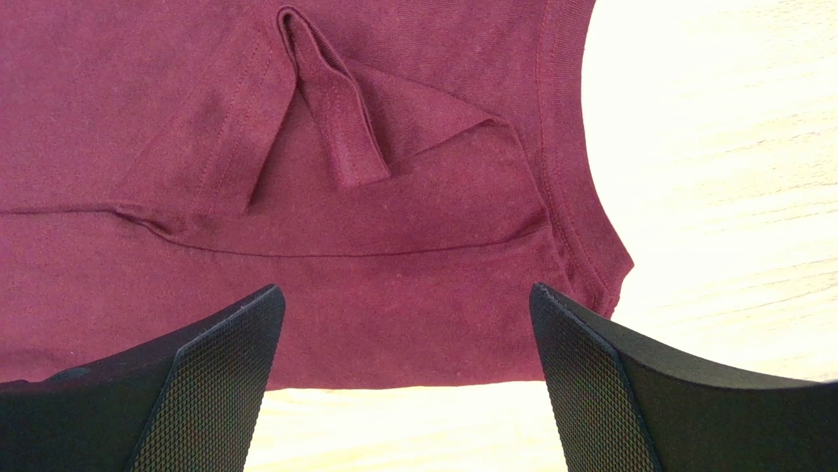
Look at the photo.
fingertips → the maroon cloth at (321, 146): 4.0 in
